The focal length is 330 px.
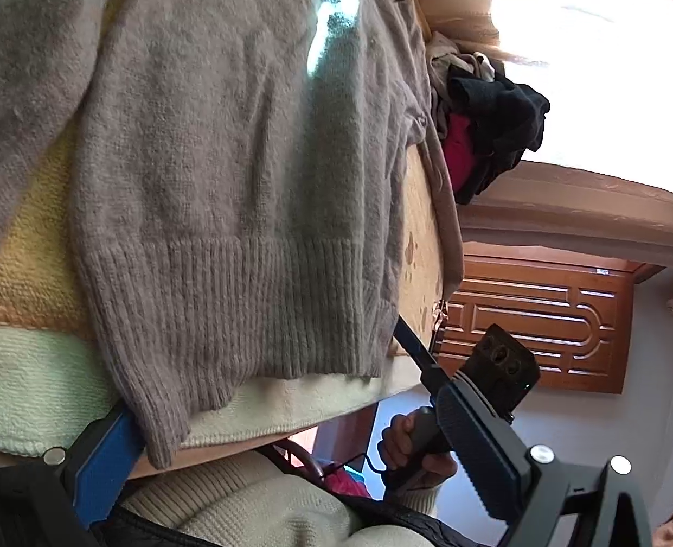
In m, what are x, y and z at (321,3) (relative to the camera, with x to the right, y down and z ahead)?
(-0.003, -0.187, 0.174)

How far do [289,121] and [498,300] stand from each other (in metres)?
2.172

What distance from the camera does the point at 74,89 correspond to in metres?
0.058

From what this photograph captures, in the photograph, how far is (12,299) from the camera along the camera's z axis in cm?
5.5

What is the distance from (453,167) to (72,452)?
24.92 inches

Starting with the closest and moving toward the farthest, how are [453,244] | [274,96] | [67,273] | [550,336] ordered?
[67,273] < [274,96] < [453,244] < [550,336]

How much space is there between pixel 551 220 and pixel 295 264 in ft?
3.972

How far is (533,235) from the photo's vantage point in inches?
44.77

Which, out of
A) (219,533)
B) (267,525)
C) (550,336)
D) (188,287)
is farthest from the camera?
(550,336)

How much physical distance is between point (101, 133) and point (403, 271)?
35.1 centimetres

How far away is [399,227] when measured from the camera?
0.310 metres

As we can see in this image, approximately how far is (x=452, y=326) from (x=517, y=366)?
1.948 m

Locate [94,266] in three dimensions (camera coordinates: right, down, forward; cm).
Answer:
(-6.6, -0.3, 7.4)

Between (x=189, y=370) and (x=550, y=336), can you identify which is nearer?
(x=189, y=370)

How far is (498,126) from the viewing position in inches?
20.61

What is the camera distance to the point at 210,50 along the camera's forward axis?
4.03 inches

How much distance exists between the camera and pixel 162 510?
6.52 inches

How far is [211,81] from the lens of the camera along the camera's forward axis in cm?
10.6

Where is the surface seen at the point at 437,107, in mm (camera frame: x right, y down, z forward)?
(195, -308, 547)

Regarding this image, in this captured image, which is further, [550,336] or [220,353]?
[550,336]

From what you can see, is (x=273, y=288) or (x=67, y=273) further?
(x=273, y=288)

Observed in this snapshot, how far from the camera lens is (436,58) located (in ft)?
1.668

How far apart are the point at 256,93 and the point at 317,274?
0.297 ft
